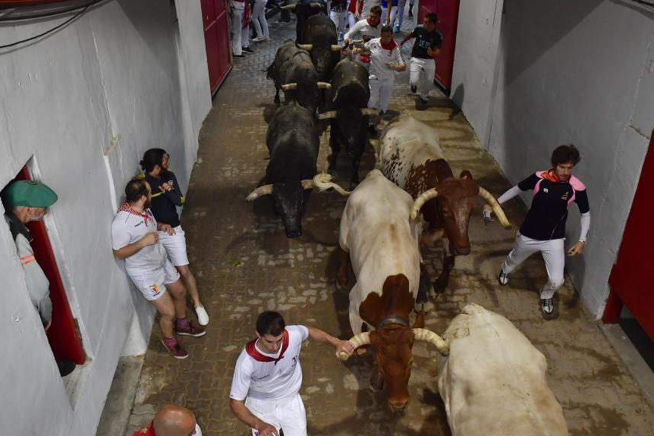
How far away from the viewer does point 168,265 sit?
606 centimetres

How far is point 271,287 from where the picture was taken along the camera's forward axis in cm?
723

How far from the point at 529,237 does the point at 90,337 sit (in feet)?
15.6

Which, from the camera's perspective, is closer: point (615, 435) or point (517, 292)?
point (615, 435)

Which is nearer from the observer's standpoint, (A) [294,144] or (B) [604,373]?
(B) [604,373]

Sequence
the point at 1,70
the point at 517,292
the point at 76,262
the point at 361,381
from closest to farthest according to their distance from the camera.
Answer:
the point at 1,70, the point at 76,262, the point at 361,381, the point at 517,292

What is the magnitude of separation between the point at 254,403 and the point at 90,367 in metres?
1.57

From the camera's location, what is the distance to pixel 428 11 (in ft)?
47.8

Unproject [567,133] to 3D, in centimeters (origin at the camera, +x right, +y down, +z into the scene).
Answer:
(324, -113, 751)

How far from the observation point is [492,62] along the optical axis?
34.0ft

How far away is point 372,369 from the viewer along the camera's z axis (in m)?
6.08

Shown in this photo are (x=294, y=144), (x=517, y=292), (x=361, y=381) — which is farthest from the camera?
(x=294, y=144)

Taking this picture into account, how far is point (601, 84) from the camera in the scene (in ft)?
21.9

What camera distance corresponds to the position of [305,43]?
13962 millimetres

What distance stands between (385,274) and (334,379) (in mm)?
1335

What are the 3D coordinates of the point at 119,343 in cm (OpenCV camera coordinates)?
(-208, 126, 560)

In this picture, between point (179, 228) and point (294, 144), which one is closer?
point (179, 228)

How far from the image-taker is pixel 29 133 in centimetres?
389

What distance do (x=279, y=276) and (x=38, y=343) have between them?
3786 mm

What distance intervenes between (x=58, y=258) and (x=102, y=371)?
1.34 metres

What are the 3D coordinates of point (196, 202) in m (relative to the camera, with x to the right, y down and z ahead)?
(-2.12, -0.25, 9.03)

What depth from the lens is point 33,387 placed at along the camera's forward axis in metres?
3.82

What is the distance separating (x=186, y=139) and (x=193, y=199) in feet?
3.62
